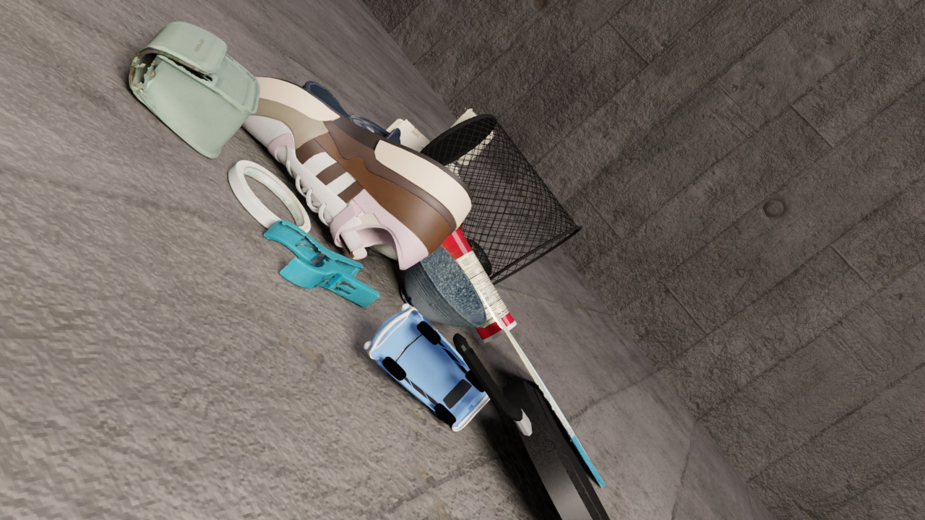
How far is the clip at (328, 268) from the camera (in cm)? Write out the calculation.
Edge pixels: (263, 233), (375, 300)
Physical size across the view ≈ 12.4 cm
Size in the image = √((375 - 263)² + (300 - 233)²) = 131 px
Focal length ≈ 660 px
Depth = focal length · physical size / size in the image = 660 · 12.4 / 131 = 62.5 cm
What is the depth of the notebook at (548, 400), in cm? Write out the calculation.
Edge pixels: (499, 318), (604, 484)
Physical size across the view ≈ 25.4 cm
Size in the image = √((604 - 499)² + (484 - 318)²) = 196 px
Depth = focal length · physical size / size in the image = 660 · 25.4 / 196 = 85.5 cm
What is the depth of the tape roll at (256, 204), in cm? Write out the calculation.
Edge pixels: (237, 161), (308, 232)
Physical size across the view ≈ 9.7 cm
Size in the image = √((308 - 237)² + (232 - 161)²) = 100 px
Depth = focal length · physical size / size in the image = 660 · 9.7 / 100 = 64.0 cm
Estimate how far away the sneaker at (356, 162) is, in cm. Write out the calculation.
Edge pixels: (245, 120), (452, 233)
Physical size across the view ≈ 25.0 cm
Size in the image = √((452 - 245)² + (233 - 120)²) = 236 px
Depth = focal length · physical size / size in the image = 660 · 25.0 / 236 = 69.9 cm
